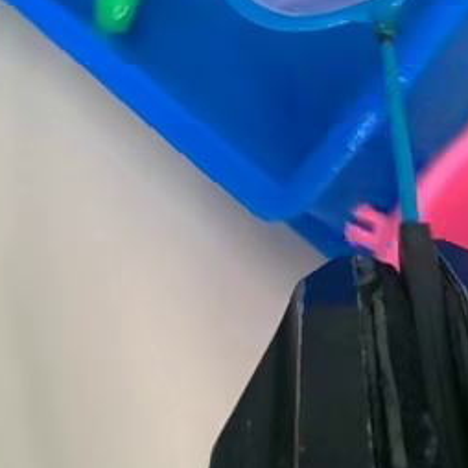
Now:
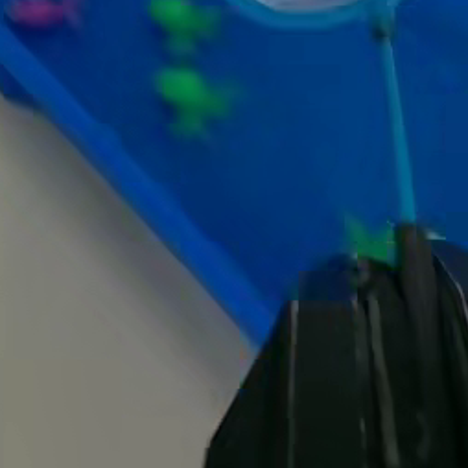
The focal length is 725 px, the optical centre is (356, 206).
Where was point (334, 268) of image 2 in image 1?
on the gripper
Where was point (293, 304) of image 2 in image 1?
on the gripper
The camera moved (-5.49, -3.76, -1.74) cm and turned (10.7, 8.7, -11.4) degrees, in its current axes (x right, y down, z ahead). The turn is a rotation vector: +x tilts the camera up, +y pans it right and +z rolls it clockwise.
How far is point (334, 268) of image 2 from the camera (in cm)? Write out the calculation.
Same point in image 1: it moves with the camera, so can't triangulate
Depth by eye ≈ 8.0 cm
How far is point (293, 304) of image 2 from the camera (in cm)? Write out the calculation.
Same point in image 1: it moves with the camera, so can't triangulate
Depth by eye ≈ 7.2 cm
